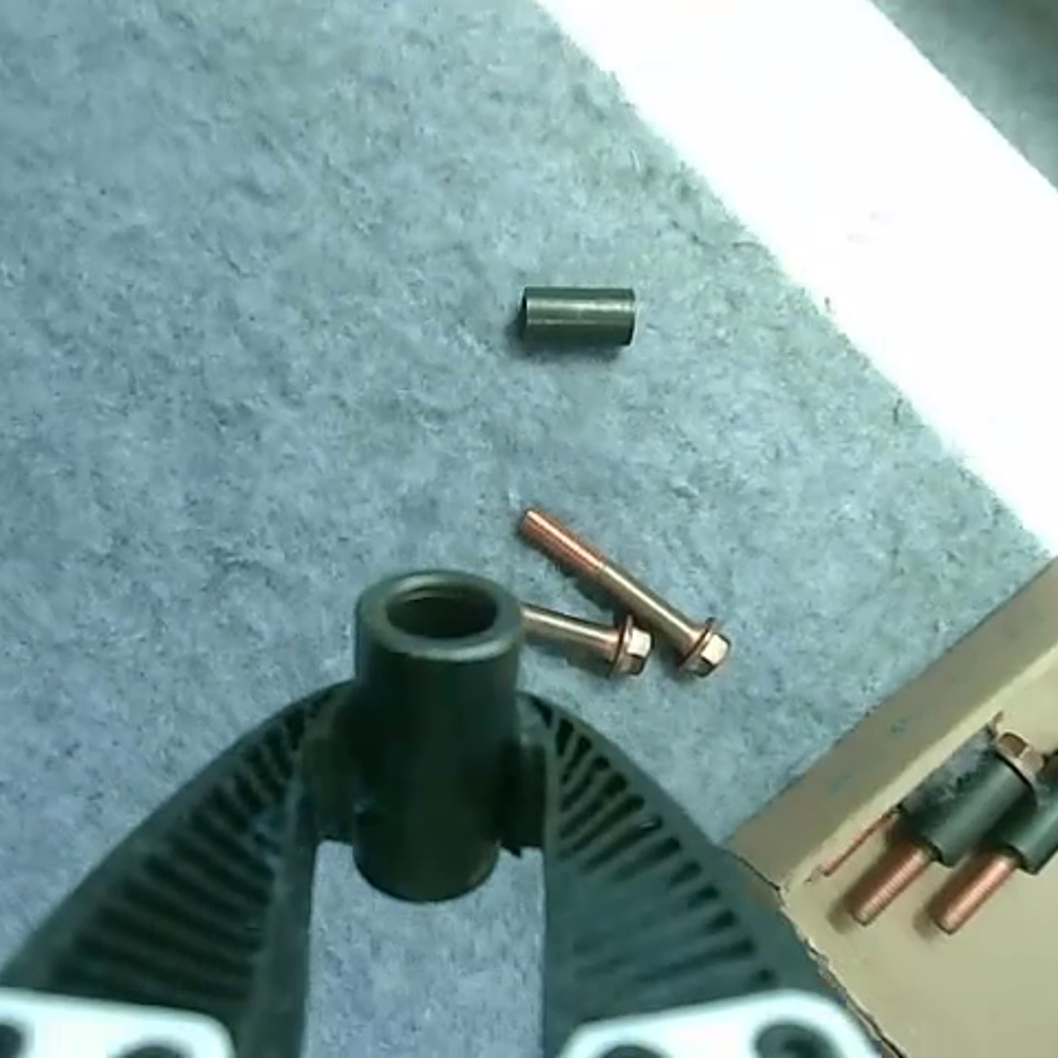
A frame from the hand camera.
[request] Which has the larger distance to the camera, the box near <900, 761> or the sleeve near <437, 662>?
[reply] the box
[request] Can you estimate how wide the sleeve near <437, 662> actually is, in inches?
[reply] about 0.8 in
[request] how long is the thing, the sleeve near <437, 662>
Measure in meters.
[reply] about 0.037 m
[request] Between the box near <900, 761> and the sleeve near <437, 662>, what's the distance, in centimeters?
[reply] about 21.2 cm
